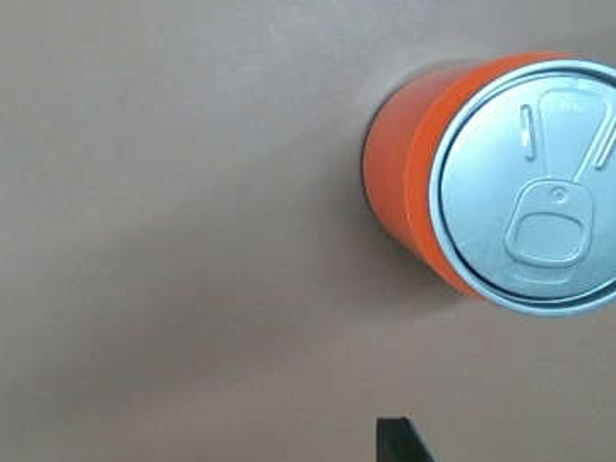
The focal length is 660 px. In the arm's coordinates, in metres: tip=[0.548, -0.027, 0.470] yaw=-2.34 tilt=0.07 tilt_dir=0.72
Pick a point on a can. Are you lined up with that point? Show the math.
Can: pixel (527, 170)
Where the gripper would land: (245, 197)
Error right in the image ≈ 0.187 m
Error up in the image ≈ 0.041 m
Image right, in the arm's axes = (cos(yaw), sin(yaw)) = (cos(-2.34), sin(-2.34)) = (-0.696, -0.718)
Image up, in the arm's axes = (-sin(yaw), cos(yaw)) = (0.718, -0.696)
Move = error right × image right + error up × image up = 0.187 × (-0.696, -0.718) + 0.041 × (0.718, -0.696) = (-0.101, -0.163) m
Goal = tip + move = (0.548, -0.027) + (-0.101, -0.163) = (0.447, -0.190) m
Distance to move = √((-0.101)² + (-0.163)²) = 0.192 m
Lined up (within 0.02 m)? 0.192 ≥ 0.02, so no
